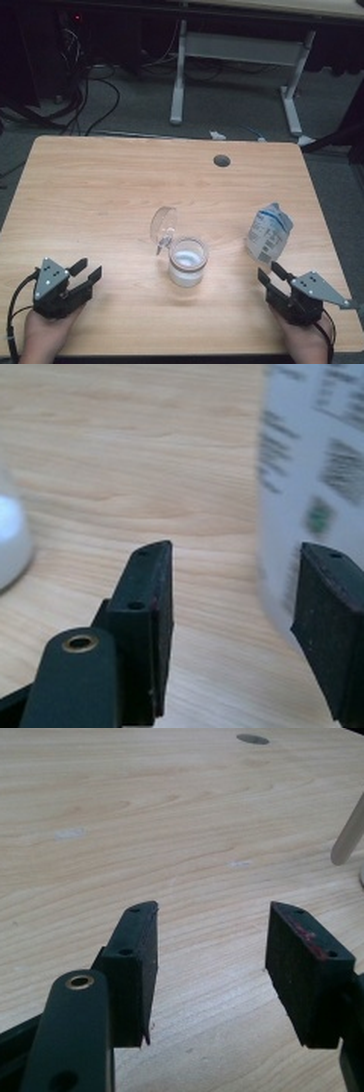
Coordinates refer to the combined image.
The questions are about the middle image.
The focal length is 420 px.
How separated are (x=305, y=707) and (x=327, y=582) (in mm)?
79

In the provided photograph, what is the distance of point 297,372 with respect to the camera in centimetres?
13.5

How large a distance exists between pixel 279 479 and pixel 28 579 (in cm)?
13.1

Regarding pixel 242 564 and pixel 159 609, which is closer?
pixel 159 609

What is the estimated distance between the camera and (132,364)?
1.655ft

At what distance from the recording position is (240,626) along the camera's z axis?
7.02 inches

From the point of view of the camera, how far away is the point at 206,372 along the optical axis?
0.471 m

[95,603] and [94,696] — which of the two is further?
[95,603]

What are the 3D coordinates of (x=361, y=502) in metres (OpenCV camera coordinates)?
(0.053, -0.013, 0.123)

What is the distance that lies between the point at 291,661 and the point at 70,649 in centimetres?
11.4

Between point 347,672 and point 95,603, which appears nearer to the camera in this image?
point 347,672

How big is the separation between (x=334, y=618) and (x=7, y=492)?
164 millimetres

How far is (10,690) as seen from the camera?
0.520ft

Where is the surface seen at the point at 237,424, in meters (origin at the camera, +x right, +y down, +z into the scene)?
(0.046, -0.100, 0.352)

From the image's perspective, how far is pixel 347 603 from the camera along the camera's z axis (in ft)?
0.250

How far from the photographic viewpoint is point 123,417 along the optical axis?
0.377m

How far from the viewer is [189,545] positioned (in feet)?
0.741

